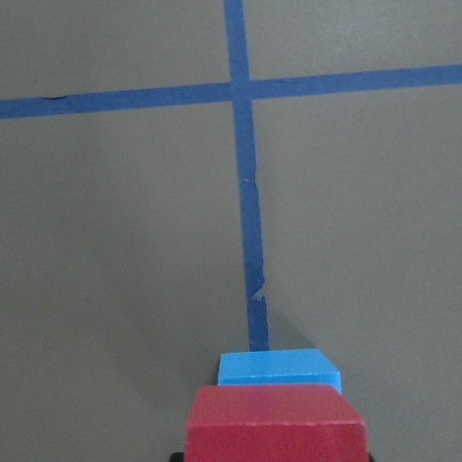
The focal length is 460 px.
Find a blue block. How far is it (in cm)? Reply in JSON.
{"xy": [285, 372], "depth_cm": 18.2}
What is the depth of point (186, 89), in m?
0.232
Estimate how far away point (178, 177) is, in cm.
23.0
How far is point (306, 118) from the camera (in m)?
0.232
